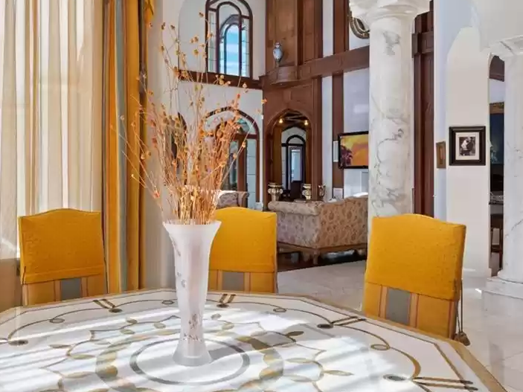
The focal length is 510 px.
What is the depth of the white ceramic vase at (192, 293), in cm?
132.6
